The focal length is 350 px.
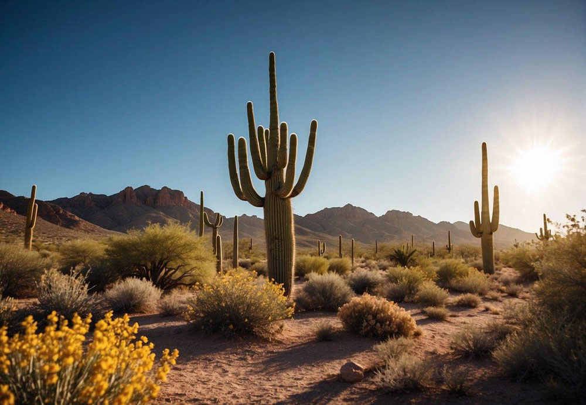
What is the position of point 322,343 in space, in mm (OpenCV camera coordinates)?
(644, 3131, 7871)

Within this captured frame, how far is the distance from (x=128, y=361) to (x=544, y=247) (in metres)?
6.59

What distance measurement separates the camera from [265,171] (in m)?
11.7

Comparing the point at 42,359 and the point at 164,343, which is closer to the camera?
the point at 42,359

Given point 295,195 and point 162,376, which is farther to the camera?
point 295,195

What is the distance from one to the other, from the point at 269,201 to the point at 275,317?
4.25 meters

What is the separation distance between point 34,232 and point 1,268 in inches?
1592

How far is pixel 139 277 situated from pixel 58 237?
39.0m

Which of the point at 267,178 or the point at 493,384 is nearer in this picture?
the point at 493,384

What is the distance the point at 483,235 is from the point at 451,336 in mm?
15241

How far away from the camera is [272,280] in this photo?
963cm

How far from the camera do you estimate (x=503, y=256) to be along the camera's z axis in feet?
84.2

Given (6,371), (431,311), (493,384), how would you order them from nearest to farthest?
(6,371), (493,384), (431,311)

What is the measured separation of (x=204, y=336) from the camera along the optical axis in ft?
25.9

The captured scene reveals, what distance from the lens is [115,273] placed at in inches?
537

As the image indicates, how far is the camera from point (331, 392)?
5238mm

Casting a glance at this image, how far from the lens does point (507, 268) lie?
26047 mm

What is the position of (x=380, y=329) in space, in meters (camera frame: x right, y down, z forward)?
(1.94, 2.84, 7.90)

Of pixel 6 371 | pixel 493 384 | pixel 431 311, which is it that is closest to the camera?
pixel 6 371

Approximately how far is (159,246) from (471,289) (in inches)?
535

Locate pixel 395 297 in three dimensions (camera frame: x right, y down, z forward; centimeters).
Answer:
(403, 373, 1397)

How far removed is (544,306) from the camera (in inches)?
237

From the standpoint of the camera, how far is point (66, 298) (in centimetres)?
795
